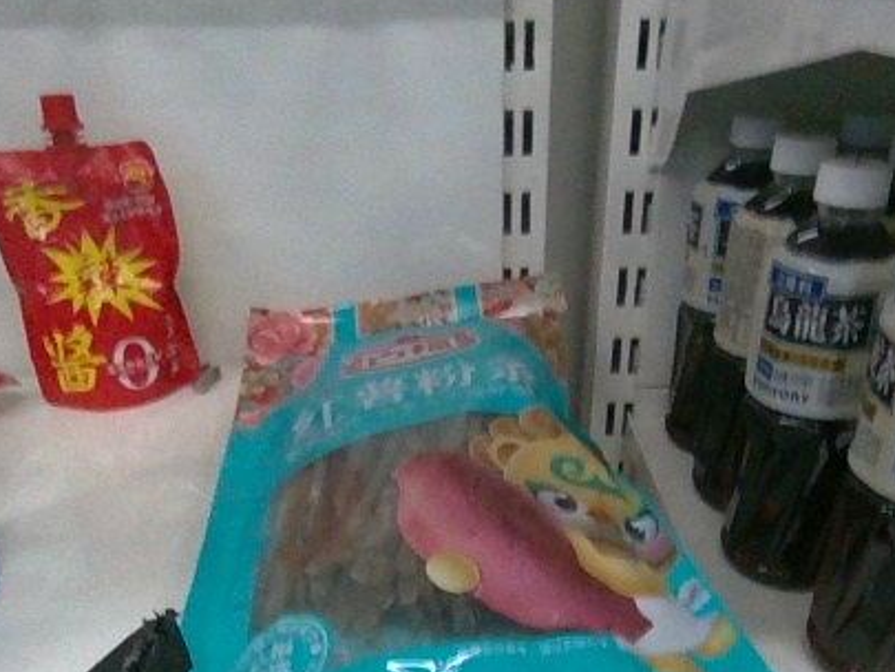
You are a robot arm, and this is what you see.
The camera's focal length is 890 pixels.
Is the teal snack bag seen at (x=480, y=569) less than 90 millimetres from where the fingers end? No
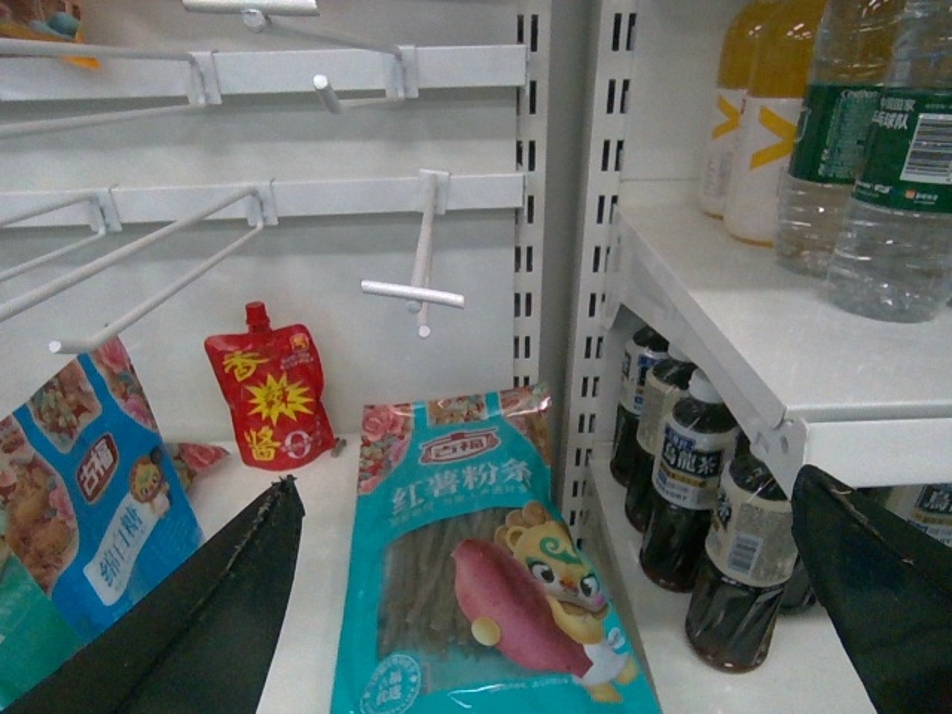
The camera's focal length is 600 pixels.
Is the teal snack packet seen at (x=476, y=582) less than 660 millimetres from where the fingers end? Yes
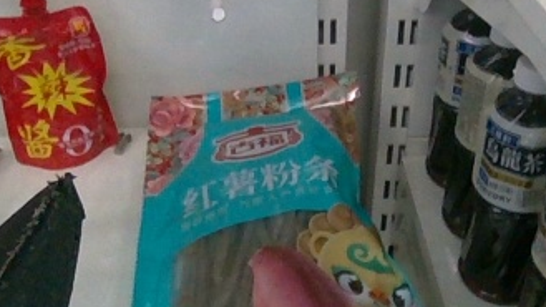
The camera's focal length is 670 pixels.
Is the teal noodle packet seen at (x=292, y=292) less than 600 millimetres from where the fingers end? Yes
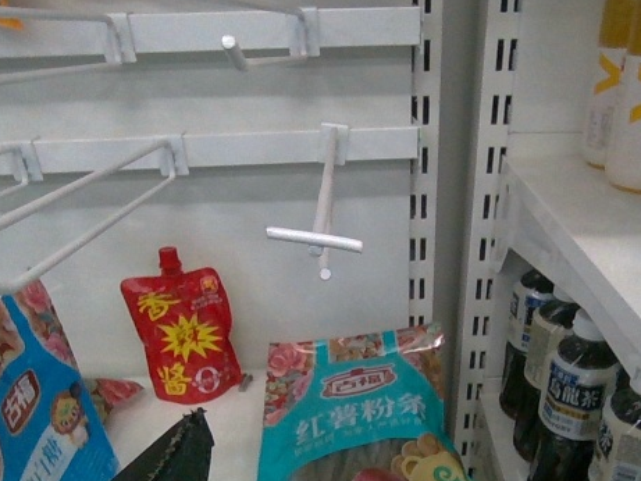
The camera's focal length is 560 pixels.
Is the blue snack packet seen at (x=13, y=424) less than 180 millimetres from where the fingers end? No
